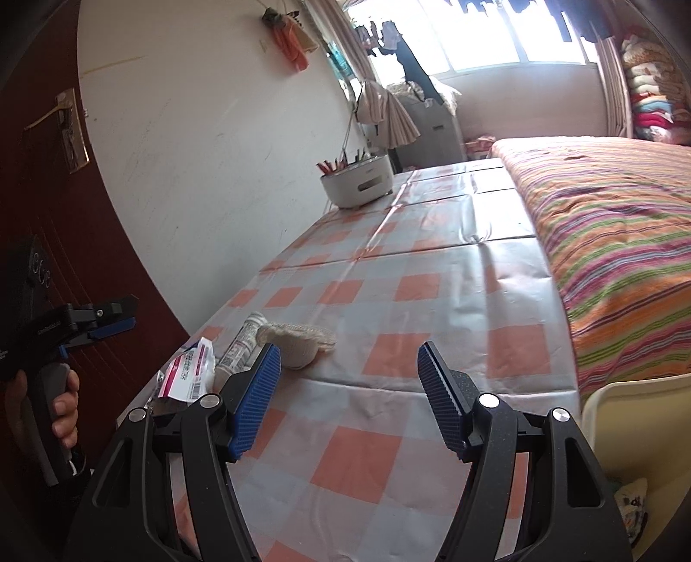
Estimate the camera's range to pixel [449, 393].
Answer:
3.1 in
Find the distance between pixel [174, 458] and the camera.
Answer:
7.8 in
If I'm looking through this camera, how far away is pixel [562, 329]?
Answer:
7.1 in
